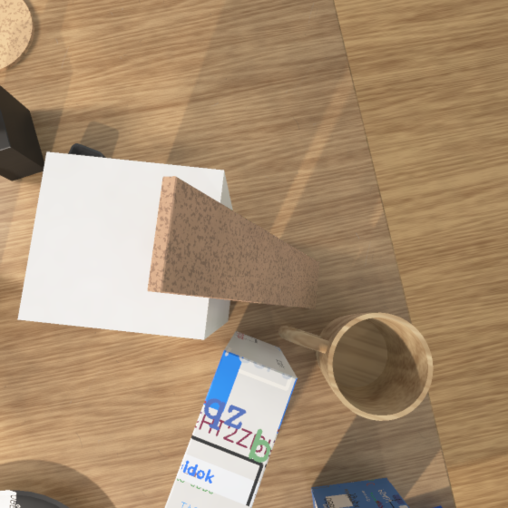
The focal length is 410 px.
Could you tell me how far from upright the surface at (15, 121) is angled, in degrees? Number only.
0
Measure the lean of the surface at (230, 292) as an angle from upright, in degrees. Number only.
22
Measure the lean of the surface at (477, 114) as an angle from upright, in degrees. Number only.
90
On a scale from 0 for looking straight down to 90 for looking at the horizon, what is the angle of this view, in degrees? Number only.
7
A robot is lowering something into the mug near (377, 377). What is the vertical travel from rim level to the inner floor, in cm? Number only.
7.7
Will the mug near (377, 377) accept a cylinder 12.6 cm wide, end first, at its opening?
no
